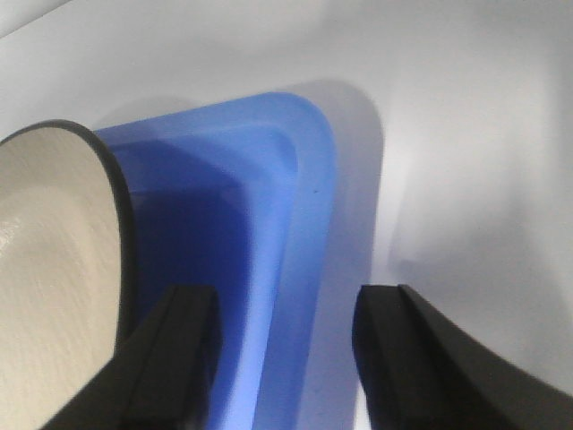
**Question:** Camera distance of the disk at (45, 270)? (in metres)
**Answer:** 0.214 m

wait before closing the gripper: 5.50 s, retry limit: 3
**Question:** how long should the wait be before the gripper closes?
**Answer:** the wait should be 5.50 s.

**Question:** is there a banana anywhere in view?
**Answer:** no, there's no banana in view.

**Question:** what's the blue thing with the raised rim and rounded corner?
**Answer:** a blue tray

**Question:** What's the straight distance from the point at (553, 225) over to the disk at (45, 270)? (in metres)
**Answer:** 0.213 m

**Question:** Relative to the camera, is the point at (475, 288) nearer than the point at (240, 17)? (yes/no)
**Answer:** yes

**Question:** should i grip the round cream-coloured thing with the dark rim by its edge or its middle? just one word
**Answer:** edge

